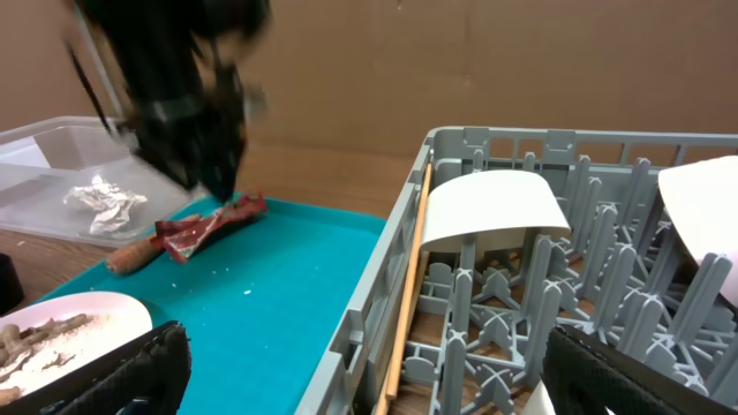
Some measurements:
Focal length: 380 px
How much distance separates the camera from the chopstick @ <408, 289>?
11.3 inches
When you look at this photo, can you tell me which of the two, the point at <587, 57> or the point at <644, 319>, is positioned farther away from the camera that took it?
the point at <587, 57>
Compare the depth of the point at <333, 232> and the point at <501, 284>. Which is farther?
the point at <333, 232>
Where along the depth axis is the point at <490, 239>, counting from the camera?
13.6 inches
